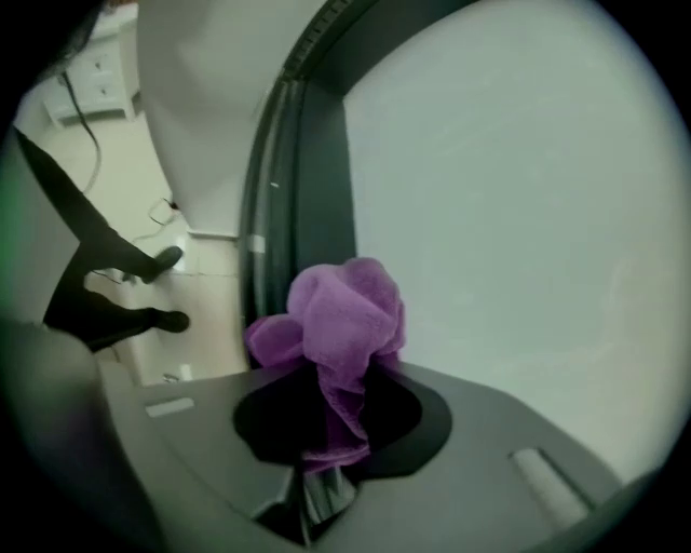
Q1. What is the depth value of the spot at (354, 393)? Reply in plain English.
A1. The spot at (354, 393) is at a depth of 83 mm.

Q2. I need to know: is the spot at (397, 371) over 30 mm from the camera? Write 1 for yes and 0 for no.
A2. 1

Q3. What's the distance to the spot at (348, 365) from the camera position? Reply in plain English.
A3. The camera sees the spot at (348, 365) at a depth of 80 mm.

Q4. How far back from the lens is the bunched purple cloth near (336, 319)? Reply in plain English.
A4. The camera is separated from the bunched purple cloth near (336, 319) by 84 mm.

